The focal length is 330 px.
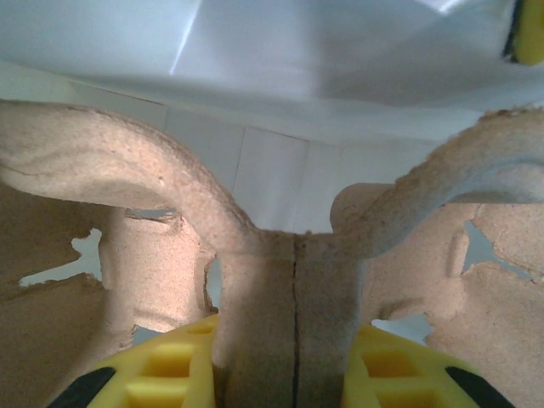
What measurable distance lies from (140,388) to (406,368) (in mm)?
50

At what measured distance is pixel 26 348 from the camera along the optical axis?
0.09 m

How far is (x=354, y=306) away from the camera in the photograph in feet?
0.21

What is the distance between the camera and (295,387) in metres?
0.06

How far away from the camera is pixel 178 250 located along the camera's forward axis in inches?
3.98

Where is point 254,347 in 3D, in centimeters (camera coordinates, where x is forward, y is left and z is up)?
(6.1, 0.3, -2.6)

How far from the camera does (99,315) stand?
11.2cm

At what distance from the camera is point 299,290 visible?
0.200 feet

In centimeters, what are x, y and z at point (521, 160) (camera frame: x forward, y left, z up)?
(6.2, -4.7, 0.9)

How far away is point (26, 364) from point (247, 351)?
0.245 feet

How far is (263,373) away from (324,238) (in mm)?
27

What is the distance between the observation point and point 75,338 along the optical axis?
0.10 meters

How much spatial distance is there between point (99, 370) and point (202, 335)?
0.86 inches

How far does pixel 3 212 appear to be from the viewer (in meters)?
0.09

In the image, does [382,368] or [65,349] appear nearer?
[382,368]

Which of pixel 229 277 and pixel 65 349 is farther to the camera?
pixel 65 349

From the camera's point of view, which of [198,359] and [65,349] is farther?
[65,349]
